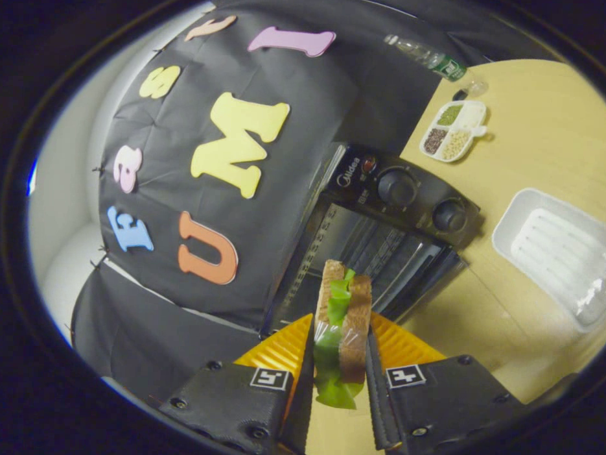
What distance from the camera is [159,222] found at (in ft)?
2.438

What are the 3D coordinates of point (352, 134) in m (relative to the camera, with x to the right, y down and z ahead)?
(0.129, -0.301, 0.522)

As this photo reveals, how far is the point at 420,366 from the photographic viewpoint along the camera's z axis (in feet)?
0.184

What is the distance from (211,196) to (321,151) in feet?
1.359

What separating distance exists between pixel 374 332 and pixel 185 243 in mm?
849

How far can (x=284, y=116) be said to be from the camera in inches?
20.84

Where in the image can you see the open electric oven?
(372,239)

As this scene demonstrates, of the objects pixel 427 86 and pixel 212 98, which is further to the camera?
pixel 212 98

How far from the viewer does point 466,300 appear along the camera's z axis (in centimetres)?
17.6

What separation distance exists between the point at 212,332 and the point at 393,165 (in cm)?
90.2

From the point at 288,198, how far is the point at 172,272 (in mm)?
693

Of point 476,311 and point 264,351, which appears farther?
point 476,311

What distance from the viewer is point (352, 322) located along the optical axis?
0.342 feet

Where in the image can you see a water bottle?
(431, 57)

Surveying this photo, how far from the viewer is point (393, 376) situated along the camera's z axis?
55 mm

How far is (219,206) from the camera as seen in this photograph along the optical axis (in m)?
0.696

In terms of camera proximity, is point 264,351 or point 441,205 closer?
point 264,351

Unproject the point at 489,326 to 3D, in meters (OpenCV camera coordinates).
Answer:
(0.189, 0.120, 0.125)

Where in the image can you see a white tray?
(565, 256)

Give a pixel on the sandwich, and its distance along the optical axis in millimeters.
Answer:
[341, 330], 102 millimeters

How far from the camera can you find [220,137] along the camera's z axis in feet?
1.922
